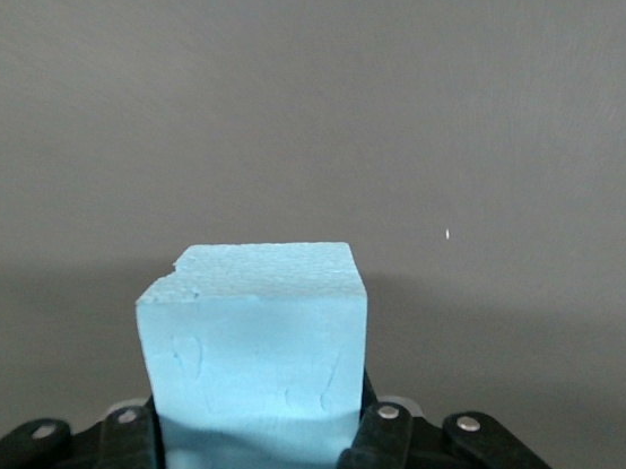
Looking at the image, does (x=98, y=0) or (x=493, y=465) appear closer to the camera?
(x=493, y=465)

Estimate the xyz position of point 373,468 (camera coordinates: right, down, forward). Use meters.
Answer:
(0.012, 0.047, 0.089)

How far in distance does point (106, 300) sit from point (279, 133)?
0.13 m

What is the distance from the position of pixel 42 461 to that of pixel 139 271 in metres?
0.14

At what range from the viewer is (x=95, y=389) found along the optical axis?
0.805 ft

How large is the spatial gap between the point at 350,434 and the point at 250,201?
141 millimetres

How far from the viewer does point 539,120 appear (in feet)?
0.73

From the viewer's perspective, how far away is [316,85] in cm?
22.3

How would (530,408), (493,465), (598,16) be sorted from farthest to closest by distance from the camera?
1. (530,408)
2. (598,16)
3. (493,465)

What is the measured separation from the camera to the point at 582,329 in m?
0.24

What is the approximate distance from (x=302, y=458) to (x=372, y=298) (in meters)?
0.13

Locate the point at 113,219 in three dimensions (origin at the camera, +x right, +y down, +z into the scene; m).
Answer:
(-0.109, -0.008, 0.235)

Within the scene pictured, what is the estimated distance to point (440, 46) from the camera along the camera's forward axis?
8.67 inches

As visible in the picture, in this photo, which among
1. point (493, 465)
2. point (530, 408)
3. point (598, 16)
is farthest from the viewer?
point (530, 408)

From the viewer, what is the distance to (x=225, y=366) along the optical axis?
10.7 cm

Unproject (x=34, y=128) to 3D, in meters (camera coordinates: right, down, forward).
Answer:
(-0.151, -0.058, 0.230)

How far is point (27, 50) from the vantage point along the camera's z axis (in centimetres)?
22.6

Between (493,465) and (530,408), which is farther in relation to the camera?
(530,408)

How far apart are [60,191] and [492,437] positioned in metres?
0.23

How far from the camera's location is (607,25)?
0.22 metres

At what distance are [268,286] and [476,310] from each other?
16.1 centimetres

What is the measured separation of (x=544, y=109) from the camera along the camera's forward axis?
0.732 ft

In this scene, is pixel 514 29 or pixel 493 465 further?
pixel 514 29
